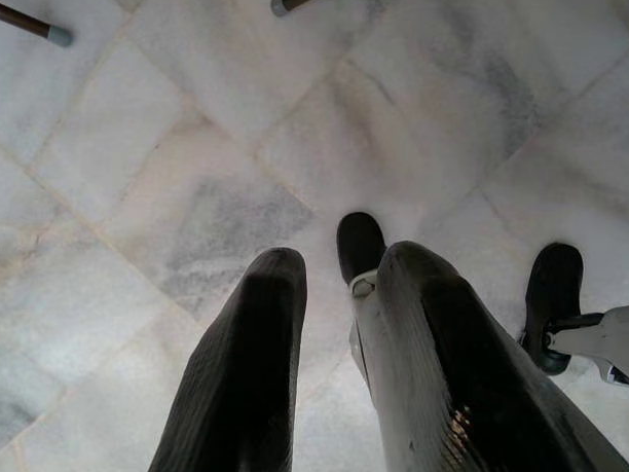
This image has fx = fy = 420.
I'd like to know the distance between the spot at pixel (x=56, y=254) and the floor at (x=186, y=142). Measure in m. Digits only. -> 0.286
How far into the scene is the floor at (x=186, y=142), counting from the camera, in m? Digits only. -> 0.652
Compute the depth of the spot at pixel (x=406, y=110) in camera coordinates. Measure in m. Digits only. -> 0.636
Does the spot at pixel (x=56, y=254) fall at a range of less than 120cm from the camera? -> yes
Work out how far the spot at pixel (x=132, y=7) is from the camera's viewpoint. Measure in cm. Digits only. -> 64.1
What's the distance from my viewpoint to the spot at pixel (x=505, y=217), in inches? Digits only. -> 25.2
